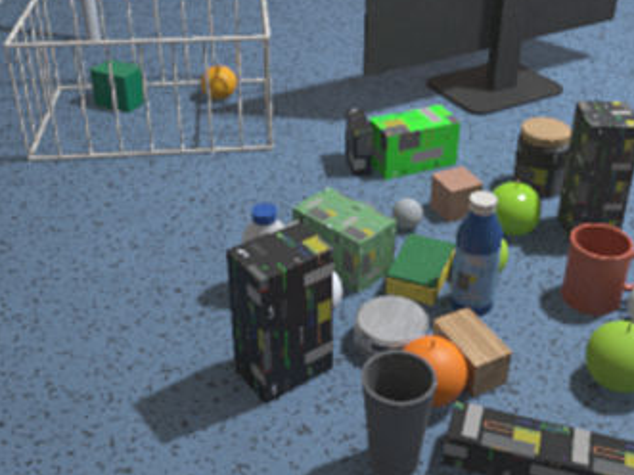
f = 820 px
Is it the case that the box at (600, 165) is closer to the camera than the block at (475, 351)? no
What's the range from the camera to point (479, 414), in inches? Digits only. 31.9
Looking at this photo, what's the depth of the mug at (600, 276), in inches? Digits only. 37.6
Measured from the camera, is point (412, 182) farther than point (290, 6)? no
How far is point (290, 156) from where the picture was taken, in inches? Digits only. 51.7
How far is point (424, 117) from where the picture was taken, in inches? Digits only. 49.3
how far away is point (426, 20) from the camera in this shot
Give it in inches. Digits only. 53.4
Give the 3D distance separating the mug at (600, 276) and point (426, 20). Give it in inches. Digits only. 23.4
